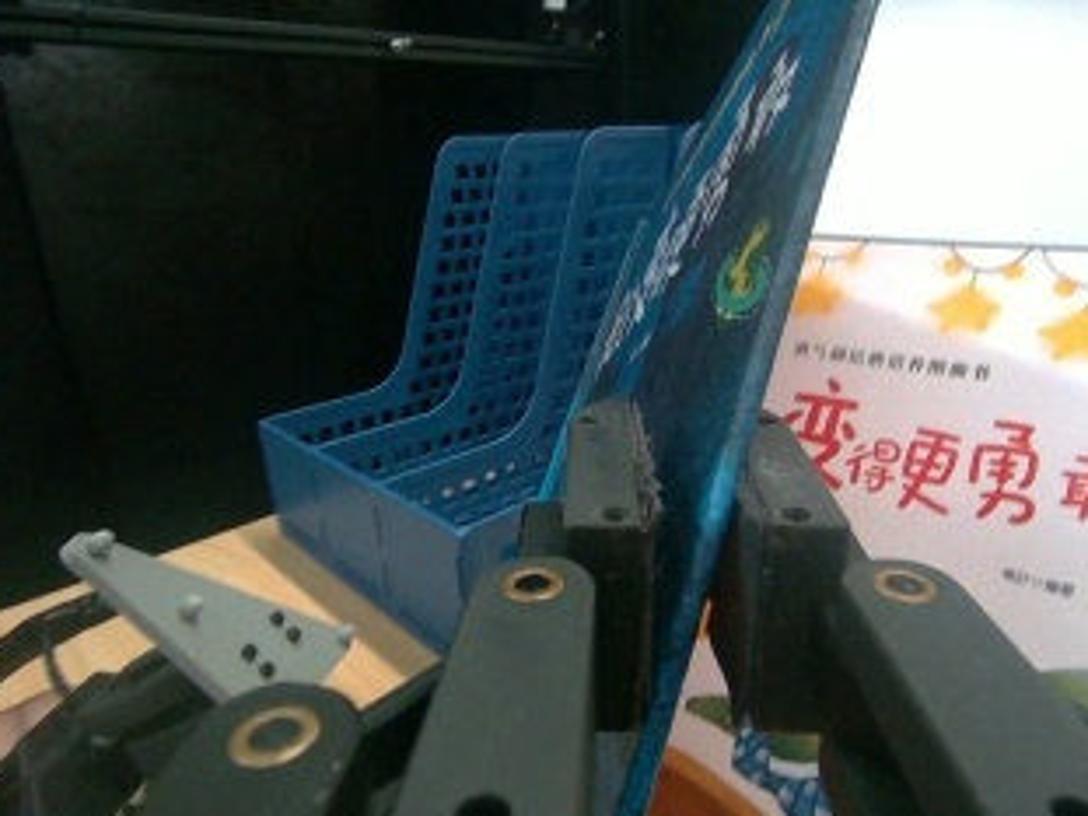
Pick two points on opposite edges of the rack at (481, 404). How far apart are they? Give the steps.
Real size ≈ 32.9 cm
Edges: (333, 570), (596, 131)
Apparent size = √((596 − 333)² + (570 − 131)²) = 512 px
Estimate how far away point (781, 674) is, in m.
0.077
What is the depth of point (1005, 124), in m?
1.507
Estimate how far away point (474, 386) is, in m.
0.566
